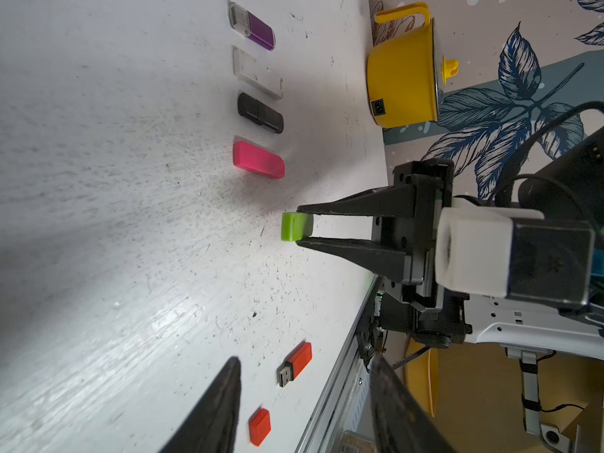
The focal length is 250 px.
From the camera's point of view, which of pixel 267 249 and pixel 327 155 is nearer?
pixel 267 249

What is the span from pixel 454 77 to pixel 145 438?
72.1 cm

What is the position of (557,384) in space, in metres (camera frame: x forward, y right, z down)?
(0.671, 0.676, 0.390)

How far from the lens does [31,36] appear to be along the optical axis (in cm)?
10.1

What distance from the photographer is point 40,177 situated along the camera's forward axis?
10.3cm

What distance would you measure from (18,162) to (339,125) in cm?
34.2

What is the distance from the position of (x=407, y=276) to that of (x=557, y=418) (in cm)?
88.3

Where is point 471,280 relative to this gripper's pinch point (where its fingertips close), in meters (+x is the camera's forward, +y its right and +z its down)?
(0.005, 0.067, -0.029)

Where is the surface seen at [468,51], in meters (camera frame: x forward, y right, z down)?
(0.526, 0.352, -0.346)

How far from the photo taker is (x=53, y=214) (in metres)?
0.11

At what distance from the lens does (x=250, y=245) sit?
0.21 meters

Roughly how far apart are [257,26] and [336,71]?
19.5 cm

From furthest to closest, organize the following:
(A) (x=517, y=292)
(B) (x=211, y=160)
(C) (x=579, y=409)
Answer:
(C) (x=579, y=409) → (B) (x=211, y=160) → (A) (x=517, y=292)

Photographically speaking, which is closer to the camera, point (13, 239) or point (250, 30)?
point (13, 239)

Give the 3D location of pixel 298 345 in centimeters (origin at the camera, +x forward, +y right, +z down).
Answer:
(26.5, -0.4, 11.4)

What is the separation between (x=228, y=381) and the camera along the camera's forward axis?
8.0cm

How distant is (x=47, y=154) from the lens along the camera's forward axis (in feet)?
0.34

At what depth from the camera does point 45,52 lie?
0.10 metres

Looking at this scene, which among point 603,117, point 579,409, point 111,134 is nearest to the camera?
point 111,134

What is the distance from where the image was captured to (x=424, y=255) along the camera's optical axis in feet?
0.56

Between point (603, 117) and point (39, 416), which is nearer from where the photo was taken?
point (39, 416)

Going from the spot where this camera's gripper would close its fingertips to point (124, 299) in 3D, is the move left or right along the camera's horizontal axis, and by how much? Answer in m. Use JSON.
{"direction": "left", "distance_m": 0.090}

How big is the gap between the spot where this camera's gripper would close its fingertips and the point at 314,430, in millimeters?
253

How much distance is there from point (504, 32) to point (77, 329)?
2.423ft

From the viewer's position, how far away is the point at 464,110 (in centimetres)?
56.3

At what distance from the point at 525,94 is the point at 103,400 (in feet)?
2.42

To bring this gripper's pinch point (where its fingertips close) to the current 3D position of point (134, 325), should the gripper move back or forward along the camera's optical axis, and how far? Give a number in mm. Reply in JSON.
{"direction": "forward", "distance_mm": 36}
